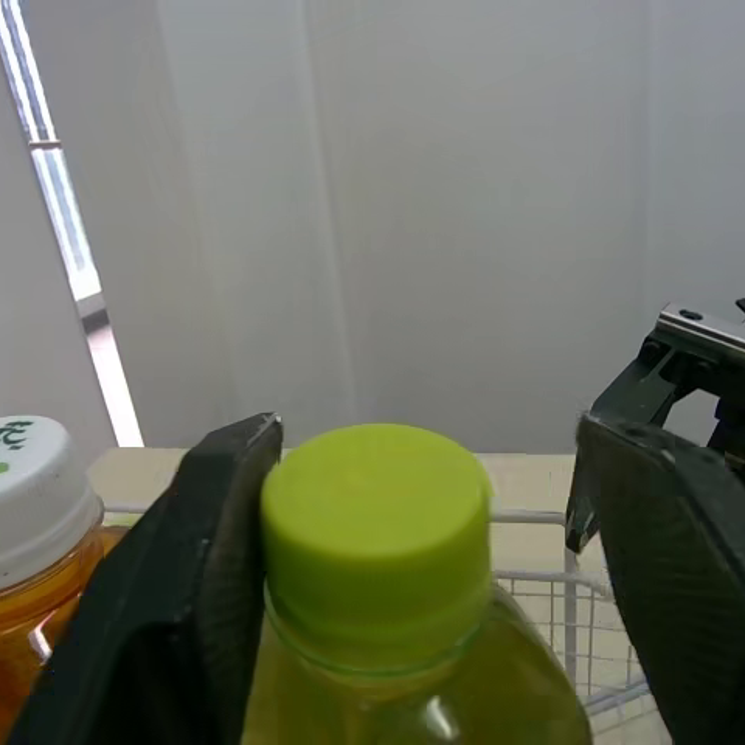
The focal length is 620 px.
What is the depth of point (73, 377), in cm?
86.7
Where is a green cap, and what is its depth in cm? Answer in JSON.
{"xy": [374, 511], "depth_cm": 7.8}
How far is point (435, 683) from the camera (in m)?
0.083
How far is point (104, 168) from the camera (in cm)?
81.8
